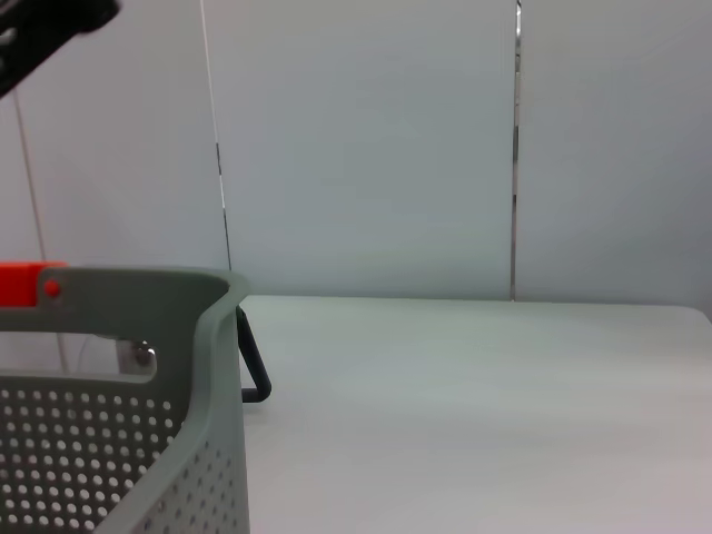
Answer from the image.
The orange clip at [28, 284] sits 14.4 in from the camera.
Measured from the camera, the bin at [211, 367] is 10.2 in away.
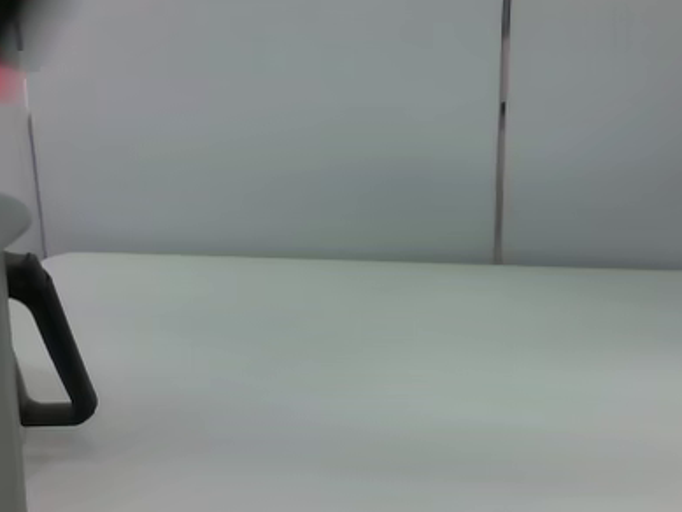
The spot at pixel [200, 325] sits 28.5 in from the camera.
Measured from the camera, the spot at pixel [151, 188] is 35.0 in away.
